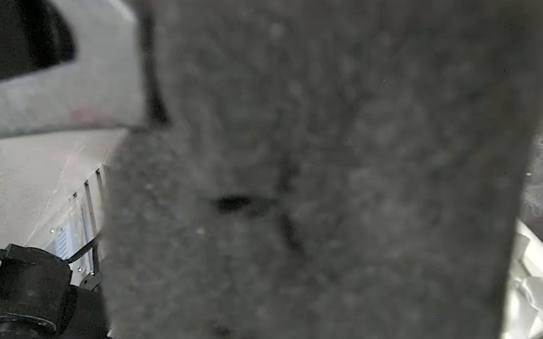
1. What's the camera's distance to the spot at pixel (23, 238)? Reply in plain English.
I'd say 73 cm.
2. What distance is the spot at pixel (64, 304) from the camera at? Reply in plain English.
42 cm.
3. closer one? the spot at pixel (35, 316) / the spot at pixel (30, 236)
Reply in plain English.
Should be the spot at pixel (35, 316).
